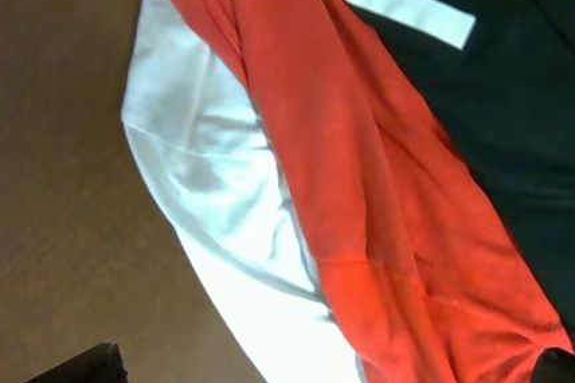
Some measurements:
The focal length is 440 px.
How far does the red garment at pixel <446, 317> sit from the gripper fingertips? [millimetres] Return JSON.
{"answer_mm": 147}
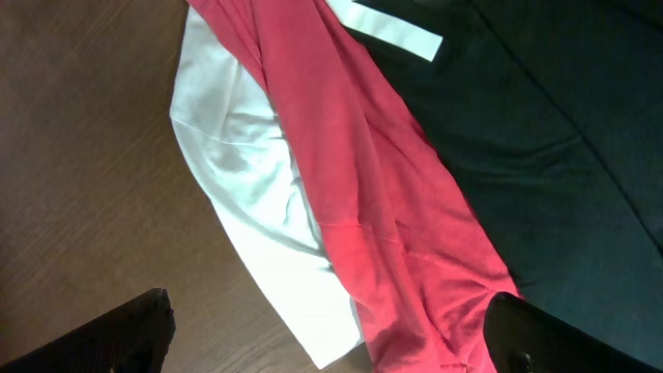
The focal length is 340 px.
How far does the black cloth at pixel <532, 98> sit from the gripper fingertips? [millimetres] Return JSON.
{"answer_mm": 181}
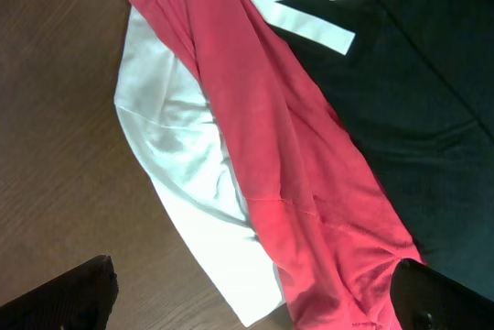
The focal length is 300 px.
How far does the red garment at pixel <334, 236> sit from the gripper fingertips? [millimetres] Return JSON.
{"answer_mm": 147}
